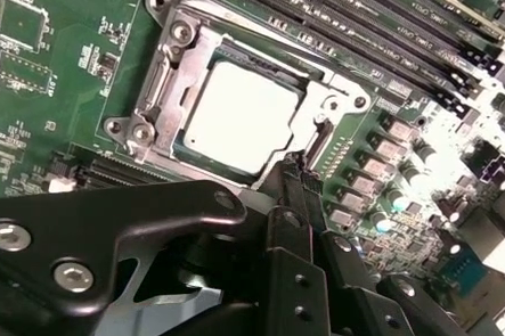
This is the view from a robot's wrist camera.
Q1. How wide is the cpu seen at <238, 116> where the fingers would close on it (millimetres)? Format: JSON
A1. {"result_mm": 42}

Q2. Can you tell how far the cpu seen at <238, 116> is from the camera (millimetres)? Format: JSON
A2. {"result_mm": 193}

